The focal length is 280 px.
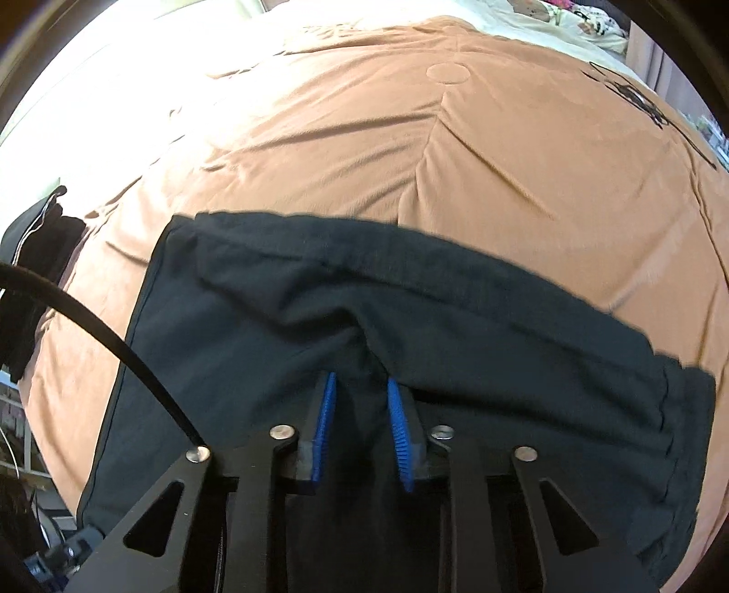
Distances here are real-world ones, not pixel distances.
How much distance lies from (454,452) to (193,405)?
145 millimetres

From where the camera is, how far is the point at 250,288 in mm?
161

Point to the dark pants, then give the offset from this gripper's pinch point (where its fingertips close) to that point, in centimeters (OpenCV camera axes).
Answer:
(410,329), offset (2.1, -2.7, 0.0)

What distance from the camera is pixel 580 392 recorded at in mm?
109

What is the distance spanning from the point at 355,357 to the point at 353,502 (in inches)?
2.67

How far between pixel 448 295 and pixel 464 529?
4.16 inches

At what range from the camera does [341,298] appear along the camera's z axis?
0.140m

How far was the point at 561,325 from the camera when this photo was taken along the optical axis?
0.119 m

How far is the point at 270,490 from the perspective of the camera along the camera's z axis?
0.052 metres

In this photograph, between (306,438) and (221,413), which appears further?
(221,413)

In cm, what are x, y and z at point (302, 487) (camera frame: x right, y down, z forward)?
(-1.5, 4.7, 6.4)

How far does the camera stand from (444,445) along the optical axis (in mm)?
67

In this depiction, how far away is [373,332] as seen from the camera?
12.9 cm

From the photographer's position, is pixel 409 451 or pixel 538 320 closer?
pixel 409 451

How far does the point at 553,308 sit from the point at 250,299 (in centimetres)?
16.7

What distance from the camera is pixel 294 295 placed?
15.0 centimetres

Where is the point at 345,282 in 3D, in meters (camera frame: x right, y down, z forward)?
(-0.008, -0.013, 0.145)
